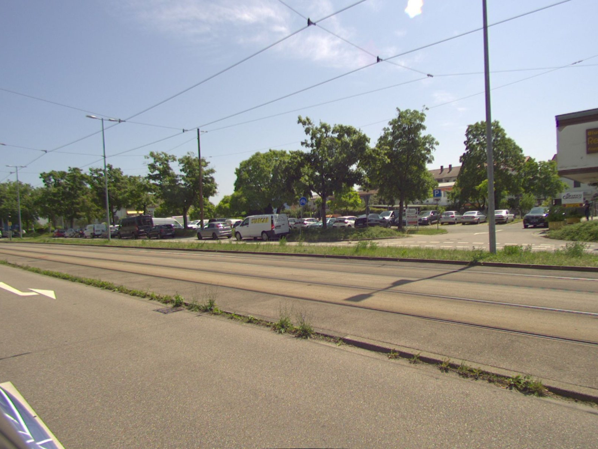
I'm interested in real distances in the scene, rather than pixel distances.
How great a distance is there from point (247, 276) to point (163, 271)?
391 centimetres

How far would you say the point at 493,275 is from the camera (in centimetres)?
865

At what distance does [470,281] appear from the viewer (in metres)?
8.01

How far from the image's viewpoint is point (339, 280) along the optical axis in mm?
9064

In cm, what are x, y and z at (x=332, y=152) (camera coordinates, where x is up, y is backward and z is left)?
(535, -2844, -260)

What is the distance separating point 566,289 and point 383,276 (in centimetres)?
392

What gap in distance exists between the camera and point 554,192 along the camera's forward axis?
2427 inches

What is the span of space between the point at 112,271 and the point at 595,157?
26234 mm

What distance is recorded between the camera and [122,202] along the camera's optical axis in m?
48.4

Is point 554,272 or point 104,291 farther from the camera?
point 104,291

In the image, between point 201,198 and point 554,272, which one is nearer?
point 554,272

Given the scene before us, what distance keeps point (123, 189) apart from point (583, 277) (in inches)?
1897

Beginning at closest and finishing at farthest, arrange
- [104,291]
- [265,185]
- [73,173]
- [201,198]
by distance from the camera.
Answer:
[104,291] → [201,198] → [265,185] → [73,173]

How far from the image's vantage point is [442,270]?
9.87 metres

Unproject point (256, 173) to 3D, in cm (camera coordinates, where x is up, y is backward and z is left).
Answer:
(872, -6553, 748)

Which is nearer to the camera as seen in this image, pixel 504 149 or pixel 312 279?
pixel 312 279

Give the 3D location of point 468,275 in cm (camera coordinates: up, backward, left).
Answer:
(-121, -890, -409)

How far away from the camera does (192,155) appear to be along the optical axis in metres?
42.9

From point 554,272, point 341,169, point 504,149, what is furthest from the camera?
point 504,149

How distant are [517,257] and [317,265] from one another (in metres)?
5.82

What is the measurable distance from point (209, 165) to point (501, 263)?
129 feet

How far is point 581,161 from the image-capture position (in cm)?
2211

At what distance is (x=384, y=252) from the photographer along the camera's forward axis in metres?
12.7
